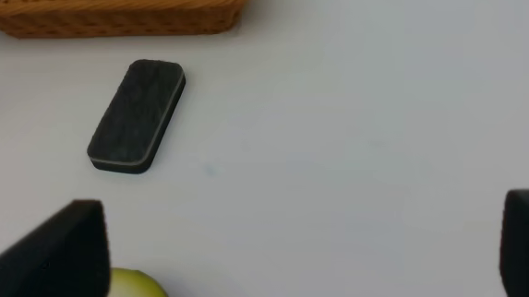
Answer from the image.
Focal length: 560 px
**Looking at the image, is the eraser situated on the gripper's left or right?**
Left

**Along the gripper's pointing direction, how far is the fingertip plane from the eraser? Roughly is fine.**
0.33 m

